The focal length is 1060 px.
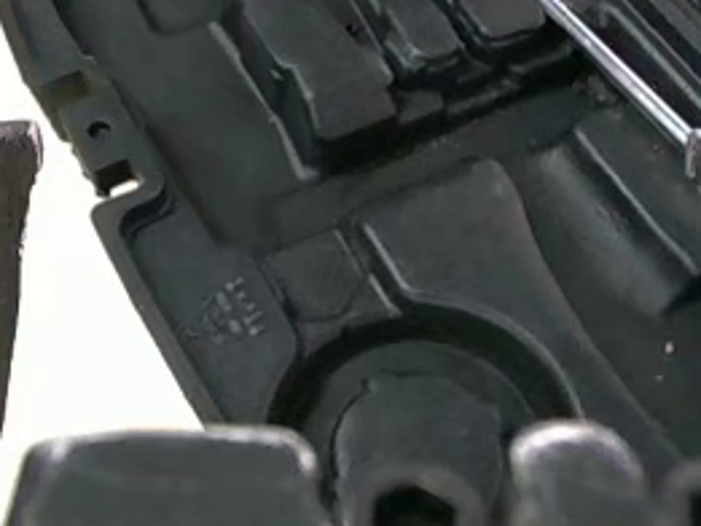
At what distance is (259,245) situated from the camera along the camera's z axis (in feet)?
0.768

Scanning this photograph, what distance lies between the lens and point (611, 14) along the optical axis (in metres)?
0.256

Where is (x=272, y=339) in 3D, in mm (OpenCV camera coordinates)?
(-15, 14, 209)

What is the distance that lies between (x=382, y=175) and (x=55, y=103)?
0.076 metres

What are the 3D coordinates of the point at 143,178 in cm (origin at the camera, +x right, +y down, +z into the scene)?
(-4.3, -1.8, 22.0)

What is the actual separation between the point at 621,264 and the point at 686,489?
18.6 centimetres

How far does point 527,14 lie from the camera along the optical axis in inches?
9.93

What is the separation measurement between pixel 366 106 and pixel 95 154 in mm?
61

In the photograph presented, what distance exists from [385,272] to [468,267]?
1.7cm

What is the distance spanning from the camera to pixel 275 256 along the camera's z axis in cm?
22.7

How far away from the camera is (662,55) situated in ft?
0.814

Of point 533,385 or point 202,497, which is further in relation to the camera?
point 533,385

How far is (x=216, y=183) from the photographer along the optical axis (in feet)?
0.801

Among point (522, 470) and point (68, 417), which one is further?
point (68, 417)

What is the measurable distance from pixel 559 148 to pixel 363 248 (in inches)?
2.21

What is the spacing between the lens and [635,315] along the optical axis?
228 millimetres

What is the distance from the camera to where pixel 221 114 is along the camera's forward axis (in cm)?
25.4

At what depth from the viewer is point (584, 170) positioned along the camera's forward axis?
24.3 cm

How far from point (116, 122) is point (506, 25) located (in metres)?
0.094

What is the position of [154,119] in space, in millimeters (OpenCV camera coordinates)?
(-47, -35, 252)

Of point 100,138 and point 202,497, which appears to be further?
point 100,138
